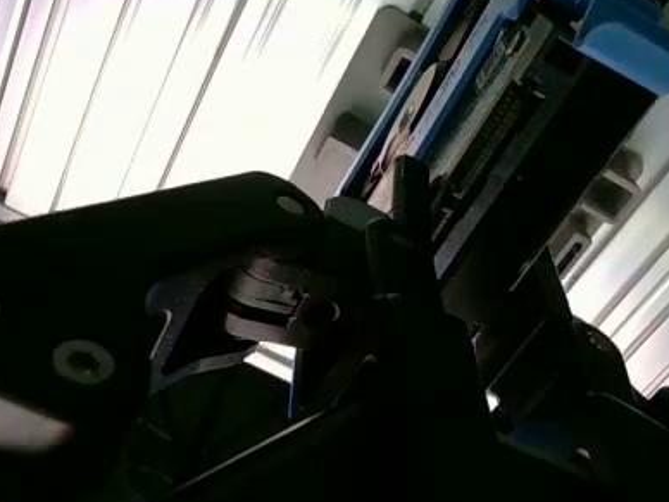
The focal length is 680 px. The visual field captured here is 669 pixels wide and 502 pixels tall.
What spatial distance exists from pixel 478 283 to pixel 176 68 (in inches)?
14.98

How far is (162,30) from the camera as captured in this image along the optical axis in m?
0.457

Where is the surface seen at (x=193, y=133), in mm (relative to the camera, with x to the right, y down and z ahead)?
(-96, -81, 488)

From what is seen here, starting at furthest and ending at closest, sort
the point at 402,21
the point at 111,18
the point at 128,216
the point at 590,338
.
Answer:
the point at 111,18 > the point at 402,21 > the point at 590,338 > the point at 128,216

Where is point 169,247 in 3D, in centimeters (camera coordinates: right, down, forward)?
(-2.1, 0.0, 9.3)

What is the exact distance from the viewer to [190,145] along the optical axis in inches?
19.38

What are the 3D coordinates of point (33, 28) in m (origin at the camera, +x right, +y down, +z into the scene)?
(-0.194, -0.144, 0.468)

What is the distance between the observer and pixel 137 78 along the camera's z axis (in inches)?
18.67

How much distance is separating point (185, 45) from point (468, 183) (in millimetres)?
367

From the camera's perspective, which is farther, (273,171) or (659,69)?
(273,171)

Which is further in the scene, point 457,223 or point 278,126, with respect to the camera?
point 278,126

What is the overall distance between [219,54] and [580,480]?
420 millimetres

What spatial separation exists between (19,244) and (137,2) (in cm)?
40.8

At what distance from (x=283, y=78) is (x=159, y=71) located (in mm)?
83

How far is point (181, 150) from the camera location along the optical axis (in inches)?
19.50

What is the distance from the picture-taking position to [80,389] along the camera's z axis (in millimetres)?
70

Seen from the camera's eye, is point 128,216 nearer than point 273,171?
Yes

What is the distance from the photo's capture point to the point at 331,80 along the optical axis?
1.498 feet

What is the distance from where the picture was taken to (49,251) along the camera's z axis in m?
0.084

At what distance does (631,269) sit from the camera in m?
0.493

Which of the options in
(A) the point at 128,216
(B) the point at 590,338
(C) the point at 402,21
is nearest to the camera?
(A) the point at 128,216

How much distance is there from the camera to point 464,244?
0.132 m
